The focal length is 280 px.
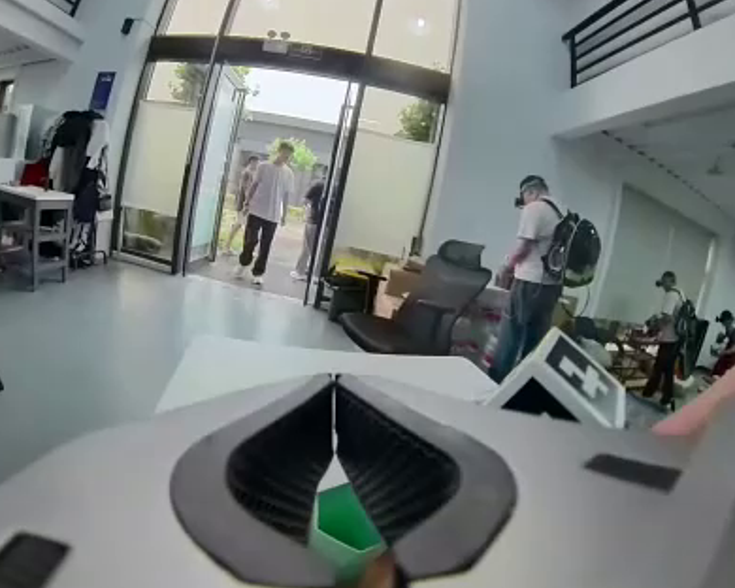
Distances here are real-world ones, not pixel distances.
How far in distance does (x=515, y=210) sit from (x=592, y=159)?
1247mm

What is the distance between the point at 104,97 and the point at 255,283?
9.222 ft

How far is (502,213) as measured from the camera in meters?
2.647

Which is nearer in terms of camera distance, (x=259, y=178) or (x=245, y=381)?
(x=245, y=381)

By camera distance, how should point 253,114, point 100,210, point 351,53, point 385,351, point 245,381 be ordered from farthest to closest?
point 253,114, point 351,53, point 100,210, point 385,351, point 245,381

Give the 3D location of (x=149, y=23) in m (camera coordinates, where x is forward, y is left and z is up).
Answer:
(1.706, 2.419, 2.950)

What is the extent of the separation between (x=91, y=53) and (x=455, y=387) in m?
4.459

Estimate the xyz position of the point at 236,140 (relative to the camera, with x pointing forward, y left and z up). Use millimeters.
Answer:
(2950, 1623, 1882)

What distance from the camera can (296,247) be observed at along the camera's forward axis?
3273mm

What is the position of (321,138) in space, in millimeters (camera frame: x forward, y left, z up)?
(2832, 497, 1734)

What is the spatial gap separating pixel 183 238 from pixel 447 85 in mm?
3315

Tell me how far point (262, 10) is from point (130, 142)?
7.194 feet

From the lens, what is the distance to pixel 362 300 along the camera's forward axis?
2.632 metres

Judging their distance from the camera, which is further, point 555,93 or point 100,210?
point 555,93

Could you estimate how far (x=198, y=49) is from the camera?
2.029 metres

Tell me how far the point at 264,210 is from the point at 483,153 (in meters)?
2.454

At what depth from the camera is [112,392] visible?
1.128 m

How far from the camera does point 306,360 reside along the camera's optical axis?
618mm

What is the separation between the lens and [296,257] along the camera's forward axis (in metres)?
3.307

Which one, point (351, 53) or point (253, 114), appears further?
point (253, 114)

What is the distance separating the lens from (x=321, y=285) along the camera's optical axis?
295.7 centimetres

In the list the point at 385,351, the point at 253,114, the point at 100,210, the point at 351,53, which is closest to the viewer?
the point at 385,351

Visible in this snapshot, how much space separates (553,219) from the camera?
65.92 inches
